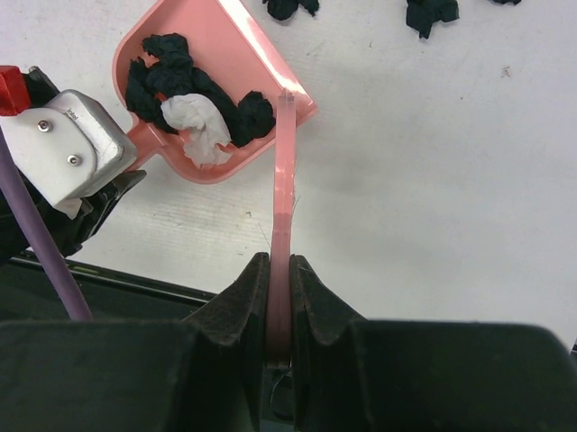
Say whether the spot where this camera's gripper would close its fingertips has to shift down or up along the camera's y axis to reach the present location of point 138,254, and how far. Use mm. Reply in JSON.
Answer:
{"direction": "down", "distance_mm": 29}

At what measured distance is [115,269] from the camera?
43.0cm

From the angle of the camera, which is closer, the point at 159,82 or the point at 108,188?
the point at 108,188

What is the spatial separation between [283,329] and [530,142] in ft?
1.291

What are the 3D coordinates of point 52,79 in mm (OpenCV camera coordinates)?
(-258, -149, 387)

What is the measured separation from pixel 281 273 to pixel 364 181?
0.292 metres

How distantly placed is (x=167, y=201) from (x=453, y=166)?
0.324 meters

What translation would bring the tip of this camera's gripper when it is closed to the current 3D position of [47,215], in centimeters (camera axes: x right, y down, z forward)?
(-14.5, -1.8, 6.8)

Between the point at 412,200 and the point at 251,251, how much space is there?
19.2 cm

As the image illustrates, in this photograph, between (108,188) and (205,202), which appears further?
(205,202)

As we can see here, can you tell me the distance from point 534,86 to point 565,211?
5.66 inches

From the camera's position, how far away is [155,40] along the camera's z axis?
281 mm

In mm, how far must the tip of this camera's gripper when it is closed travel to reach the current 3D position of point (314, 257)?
271

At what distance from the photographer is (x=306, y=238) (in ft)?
1.350

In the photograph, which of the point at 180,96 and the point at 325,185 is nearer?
the point at 180,96

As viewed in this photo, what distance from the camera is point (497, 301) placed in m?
0.418

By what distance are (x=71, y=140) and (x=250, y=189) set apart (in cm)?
24.6

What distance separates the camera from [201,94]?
280 mm

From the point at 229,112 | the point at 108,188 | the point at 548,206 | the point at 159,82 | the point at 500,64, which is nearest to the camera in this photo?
the point at 108,188

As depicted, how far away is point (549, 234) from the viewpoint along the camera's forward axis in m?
0.399

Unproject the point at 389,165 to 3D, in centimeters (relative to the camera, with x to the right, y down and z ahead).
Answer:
(11.3, -5.5, 39.1)

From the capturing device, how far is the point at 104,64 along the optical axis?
0.382 m

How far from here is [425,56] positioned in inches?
14.44

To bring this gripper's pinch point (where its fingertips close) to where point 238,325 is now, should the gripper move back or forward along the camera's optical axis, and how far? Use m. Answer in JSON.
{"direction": "back", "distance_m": 0.076}

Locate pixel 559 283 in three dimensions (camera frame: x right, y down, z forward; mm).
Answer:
(319, 80, 410)

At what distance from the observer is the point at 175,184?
406 mm

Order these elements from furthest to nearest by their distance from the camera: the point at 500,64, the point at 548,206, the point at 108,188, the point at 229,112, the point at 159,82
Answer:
the point at 548,206 > the point at 500,64 > the point at 229,112 > the point at 159,82 > the point at 108,188
